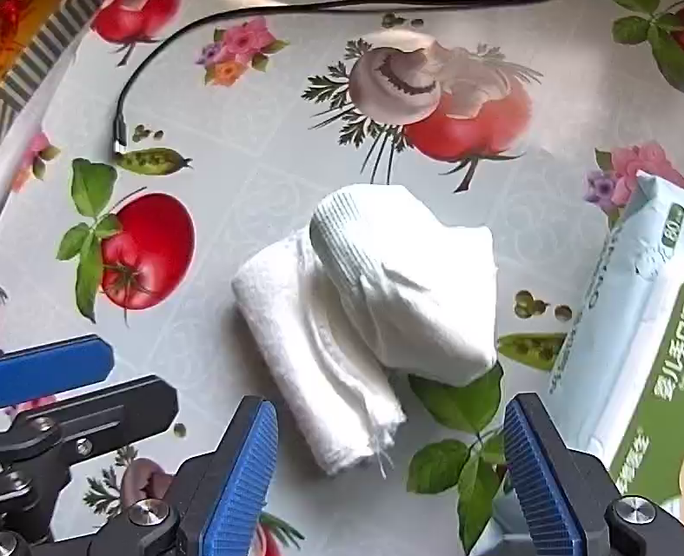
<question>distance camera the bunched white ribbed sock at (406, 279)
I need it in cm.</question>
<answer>18.9 cm.</answer>
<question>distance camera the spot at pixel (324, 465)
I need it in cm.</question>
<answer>20.4 cm.</answer>
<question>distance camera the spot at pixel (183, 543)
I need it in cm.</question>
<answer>7.7 cm.</answer>
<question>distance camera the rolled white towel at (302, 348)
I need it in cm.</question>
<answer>21.8 cm.</answer>
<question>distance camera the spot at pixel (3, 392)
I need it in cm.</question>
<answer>16.4 cm.</answer>
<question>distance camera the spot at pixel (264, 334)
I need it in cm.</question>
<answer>22.7 cm.</answer>
